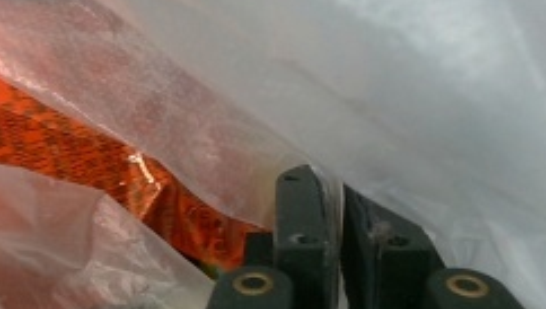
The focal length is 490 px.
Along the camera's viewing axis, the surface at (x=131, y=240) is 12.4 centimeters out.
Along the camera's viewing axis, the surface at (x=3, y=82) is 13.4 centimeters out.
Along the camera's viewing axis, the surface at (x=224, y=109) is 13.2 centimeters out.
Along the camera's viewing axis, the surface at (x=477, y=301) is 6.5 centimeters out.
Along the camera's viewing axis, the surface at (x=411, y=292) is 7.4 centimeters out.
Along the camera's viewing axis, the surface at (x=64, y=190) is 12.7 centimeters out.
